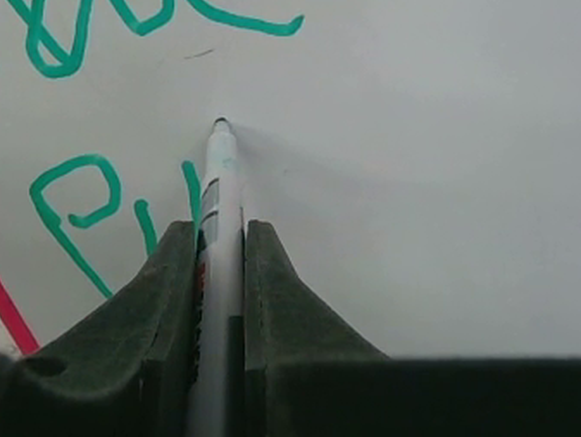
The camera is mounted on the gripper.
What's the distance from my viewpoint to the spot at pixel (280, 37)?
0.169 m
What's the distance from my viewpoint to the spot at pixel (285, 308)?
0.100 m
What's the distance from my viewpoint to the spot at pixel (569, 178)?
0.198 m
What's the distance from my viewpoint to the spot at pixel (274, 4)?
0.165 m
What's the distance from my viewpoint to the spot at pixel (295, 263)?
0.202 m
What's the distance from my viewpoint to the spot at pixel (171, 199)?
0.188 m
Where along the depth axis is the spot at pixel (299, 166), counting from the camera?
0.187 m
